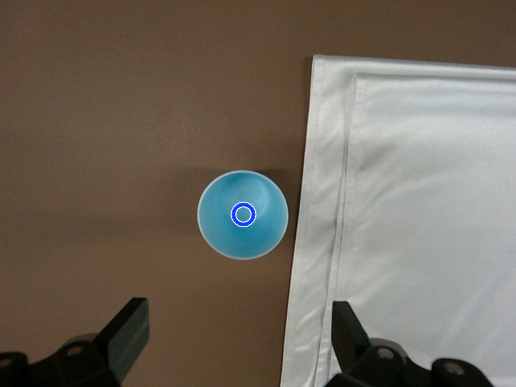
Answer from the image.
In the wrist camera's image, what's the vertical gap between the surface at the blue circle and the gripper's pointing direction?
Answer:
Approximately 2.8 cm up.
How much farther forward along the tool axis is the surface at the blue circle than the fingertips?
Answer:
About 18.3 cm along the axis.
